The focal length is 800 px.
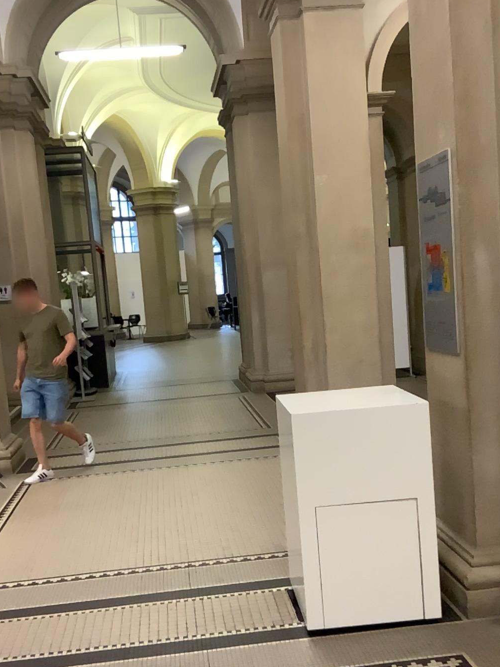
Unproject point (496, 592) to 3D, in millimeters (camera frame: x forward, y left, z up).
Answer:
(3513, -1091, -1148)

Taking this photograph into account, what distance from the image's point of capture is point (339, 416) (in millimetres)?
3437

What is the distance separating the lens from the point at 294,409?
3498 mm

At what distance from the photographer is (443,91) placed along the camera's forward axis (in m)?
3.71

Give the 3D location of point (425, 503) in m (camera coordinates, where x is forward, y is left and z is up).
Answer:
(3.47, -0.76, -0.74)

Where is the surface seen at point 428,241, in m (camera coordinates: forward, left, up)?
(3.98, -0.88, 0.45)

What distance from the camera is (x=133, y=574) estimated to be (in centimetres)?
435

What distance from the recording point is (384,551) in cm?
348

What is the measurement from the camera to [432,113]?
381 centimetres

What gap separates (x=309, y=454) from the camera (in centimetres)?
340

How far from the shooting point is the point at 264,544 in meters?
4.71

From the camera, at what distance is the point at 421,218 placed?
402 centimetres
